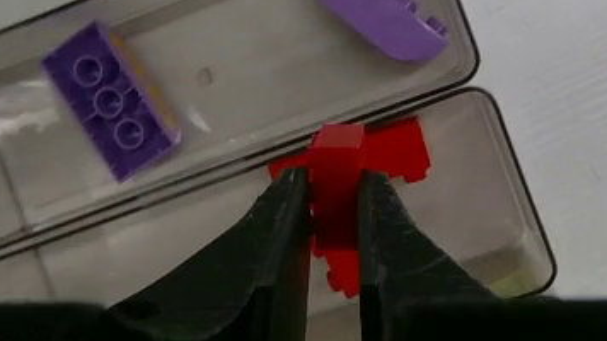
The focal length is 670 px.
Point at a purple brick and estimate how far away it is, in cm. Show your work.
Pixel: (125, 118)
Opposite edges: (72, 35), (155, 163)
Size in the image = √((155 - 72)² + (163 - 35)²) = 153 px
Real size ≈ 6.6 cm
Distance = focal length · real size / size in the image = 670 · 6.6 / 153 = 28.9 cm
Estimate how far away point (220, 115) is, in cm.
30.4
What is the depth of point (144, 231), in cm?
31.1
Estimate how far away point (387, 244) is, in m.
0.098
